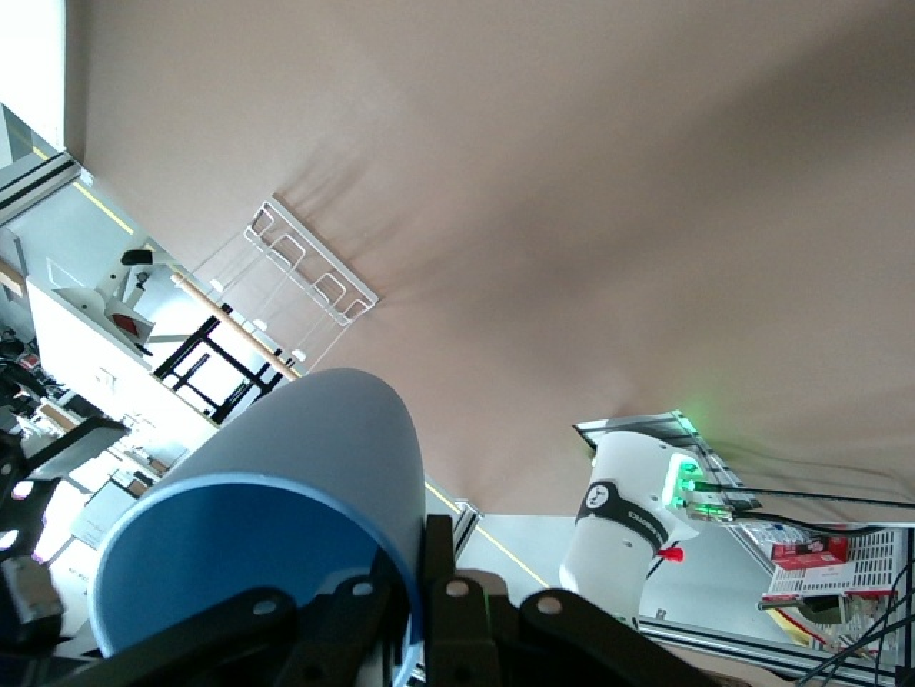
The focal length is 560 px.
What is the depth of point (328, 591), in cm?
18.6
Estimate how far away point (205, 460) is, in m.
0.124
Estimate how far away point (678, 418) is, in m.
0.743
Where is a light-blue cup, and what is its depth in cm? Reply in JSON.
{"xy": [306, 485], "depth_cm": 11.5}
